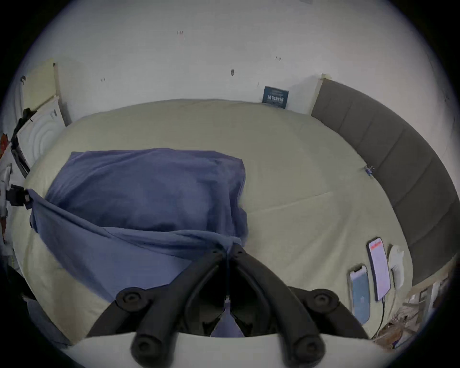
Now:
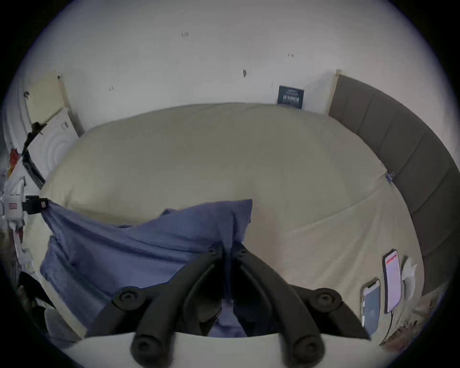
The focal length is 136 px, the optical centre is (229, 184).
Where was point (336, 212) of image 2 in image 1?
[314, 196]
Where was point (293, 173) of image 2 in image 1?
[272, 160]
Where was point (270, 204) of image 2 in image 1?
[248, 186]
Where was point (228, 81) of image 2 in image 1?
[216, 79]
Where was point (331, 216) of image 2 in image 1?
[310, 200]
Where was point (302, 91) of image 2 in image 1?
[286, 92]
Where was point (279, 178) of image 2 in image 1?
[258, 163]
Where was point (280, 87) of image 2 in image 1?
[266, 87]
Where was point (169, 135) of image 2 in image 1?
[155, 125]
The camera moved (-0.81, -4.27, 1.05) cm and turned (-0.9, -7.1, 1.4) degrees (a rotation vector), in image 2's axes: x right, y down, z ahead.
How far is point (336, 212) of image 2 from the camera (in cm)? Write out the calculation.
Same point in image 1: (314, 196)
Lens distortion: too large to triangulate
Depth ≈ 23.7 cm
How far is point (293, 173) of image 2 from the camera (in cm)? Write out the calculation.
Same point in image 1: (272, 160)
Lens distortion: small
With the camera's turn undone = (272, 160) rotated by (0.9, 7.1, -1.4) degrees = (291, 155)
Disparity in y = 155 - 173 = -18 px
Pixels from centre = 155 - 184 = -29 px
Depth = (focal length × move down - pixels from centre × move ahead) / disparity = (136 × (-4.27) - (-29) × 1.05) / (-18) = (-580.72 - (-30.45)) / (-18) = -550.27 / (-18) = 30.6 cm
